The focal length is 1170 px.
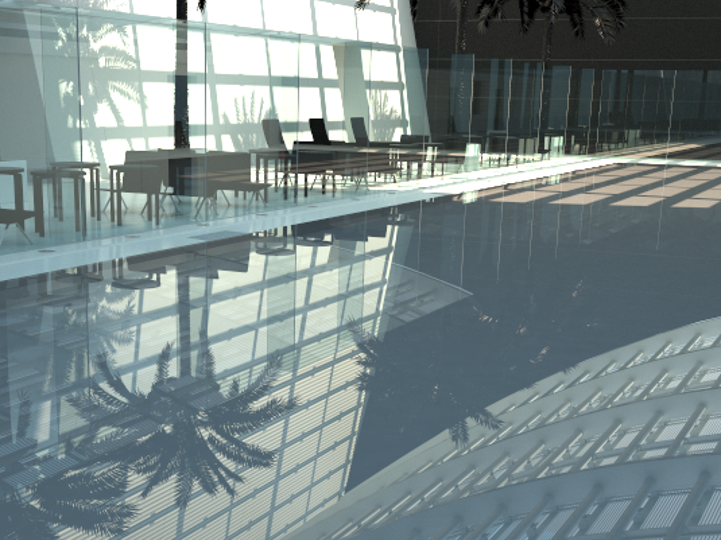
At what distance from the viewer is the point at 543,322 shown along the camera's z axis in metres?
9.90

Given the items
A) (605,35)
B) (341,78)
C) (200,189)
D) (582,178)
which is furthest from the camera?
(605,35)

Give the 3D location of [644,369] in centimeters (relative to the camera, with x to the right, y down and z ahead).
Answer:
(196, 70, 822)

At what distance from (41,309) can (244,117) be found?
8.11 metres

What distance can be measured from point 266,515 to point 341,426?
152cm

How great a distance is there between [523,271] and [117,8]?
15674 millimetres

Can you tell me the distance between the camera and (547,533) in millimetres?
4952

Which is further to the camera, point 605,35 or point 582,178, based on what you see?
point 605,35

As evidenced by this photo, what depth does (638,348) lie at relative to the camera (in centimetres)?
895

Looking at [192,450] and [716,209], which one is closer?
[192,450]

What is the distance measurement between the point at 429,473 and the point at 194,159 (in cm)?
1119

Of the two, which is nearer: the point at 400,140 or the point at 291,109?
the point at 291,109

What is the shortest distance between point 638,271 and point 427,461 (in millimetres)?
7709

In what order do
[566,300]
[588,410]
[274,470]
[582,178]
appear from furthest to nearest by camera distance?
[582,178], [566,300], [588,410], [274,470]

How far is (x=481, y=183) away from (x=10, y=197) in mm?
14578

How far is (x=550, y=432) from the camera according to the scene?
6533 millimetres

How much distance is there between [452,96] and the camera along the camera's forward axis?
25619 mm

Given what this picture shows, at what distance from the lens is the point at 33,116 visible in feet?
43.2

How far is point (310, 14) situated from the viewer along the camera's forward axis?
3449cm

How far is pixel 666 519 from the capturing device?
5.19 m

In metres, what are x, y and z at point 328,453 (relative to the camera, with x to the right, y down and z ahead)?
(-0.17, 0.95, 6.01)

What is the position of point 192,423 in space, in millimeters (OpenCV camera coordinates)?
(-941, 855, 6490)

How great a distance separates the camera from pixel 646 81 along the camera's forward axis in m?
37.6
